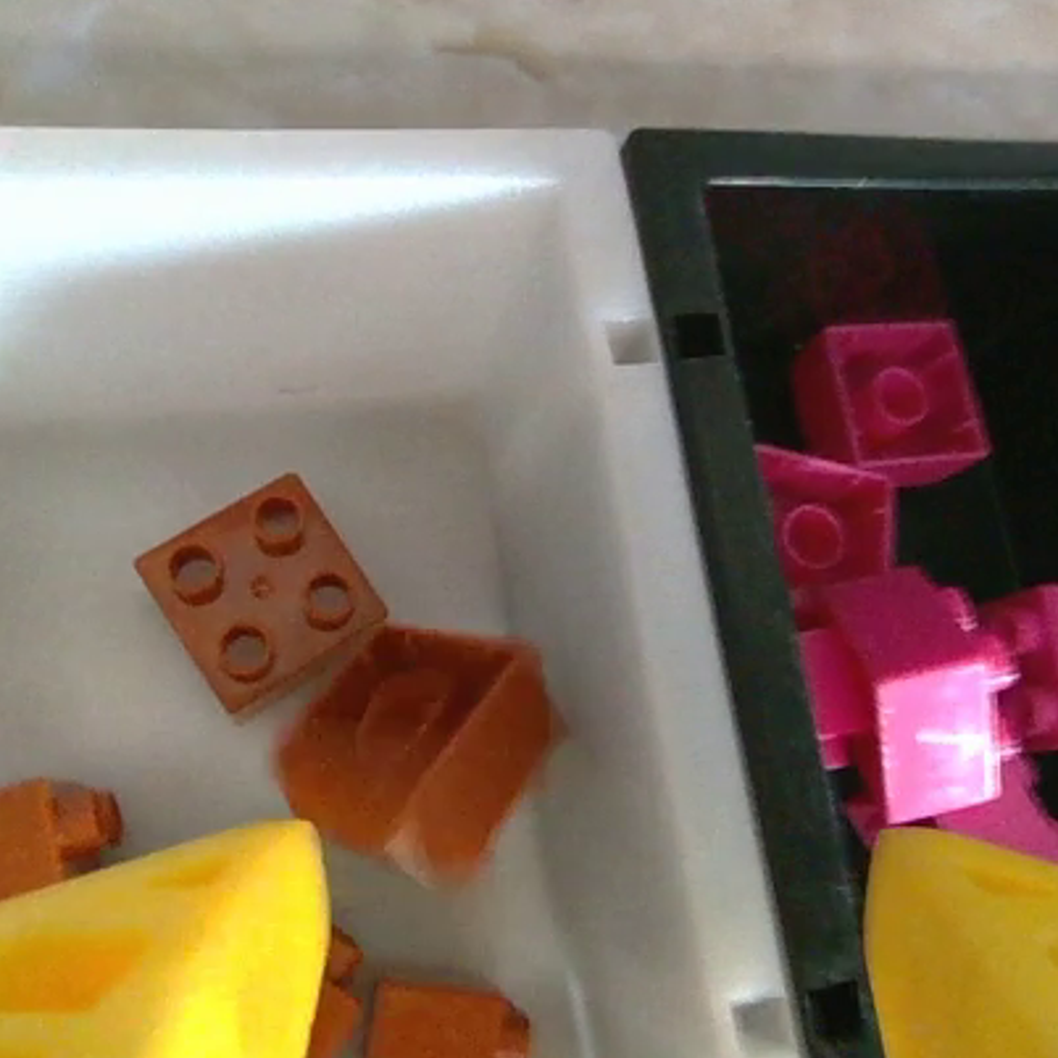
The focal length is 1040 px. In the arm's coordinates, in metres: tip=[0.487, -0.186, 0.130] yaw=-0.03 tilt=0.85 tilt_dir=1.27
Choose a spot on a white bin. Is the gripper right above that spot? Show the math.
White bin: pixel (238, 256)
Spot straight below the gripper: (475, 878)
Offset right in the image ≈ -0.043 m
Offset up in the image ≈ 0.086 m
Image right, in the arm's axes = (cos(yaw), sin(yaw)) = (cos(-0.03), sin(-0.03)) = (1.000, -0.030)
Image up, in the arm's axes = (-sin(yaw), cos(yaw)) = (0.030, 1.000)
Move = offset right · image right + offset up · image up = -0.043 · (1.000, -0.030) + 0.086 · (0.030, 1.000) = (-0.040, 0.087) m
Goal = tip + move = (0.487, -0.186) + (-0.040, 0.087) = (0.447, -0.099) m
Distance to move = √((-0.040)² + 0.087²) = 0.096 m
Lined up (within 0.02 m)? 0.096 ≥ 0.02, so no
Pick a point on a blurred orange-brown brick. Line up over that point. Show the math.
Blurred orange-brown brick: pixel (419, 743)
Spot straight below the gripper: (475, 878)
Offset right in the image ≈ -0.010 m
Offset up in the image ≈ 0.019 m
Image right, in the arm's axes = (cos(yaw), sin(yaw)) = (cos(-0.03), sin(-0.03)) = (1.000, -0.030)
Image up, in the arm's axes = (-sin(yaw), cos(yaw)) = (0.030, 1.000)
Move = offset right · image right + offset up · image up = -0.010 · (1.000, -0.030) + 0.019 · (0.030, 1.000) = (-0.009, 0.019) m
Goal = tip + move = (0.487, -0.186) + (-0.009, 0.019) = (0.478, -0.167) m
Distance to move = √((-0.009)² + 0.019²) = 0.021 m
Lined up to begin with (within 0.02 m)? 0.021 ≥ 0.02, so no
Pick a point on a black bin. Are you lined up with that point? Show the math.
Black bin: pixel (740, 522)
Spot straight below the gripper: (475, 878)
Offset right in the image ≈ 0.028 m
Offset up in the image ≈ 0.046 m
Image right, in the arm's axes = (cos(yaw), sin(yaw)) = (cos(-0.03), sin(-0.03)) = (1.000, -0.030)
Image up, in the arm's axes = (-sin(yaw), cos(yaw)) = (0.030, 1.000)
Move = offset right · image right + offset up · image up = 0.028 · (1.000, -0.030) + 0.046 · (0.030, 1.000) = (0.029, 0.045) m
Goal = tip + move = (0.487, -0.186) + (0.029, 0.045) = (0.516, -0.141) m
Distance to move = √(0.029² + 0.045²) = 0.054 m
Lined up (within 0.02 m)? 0.054 ≥ 0.02, so no
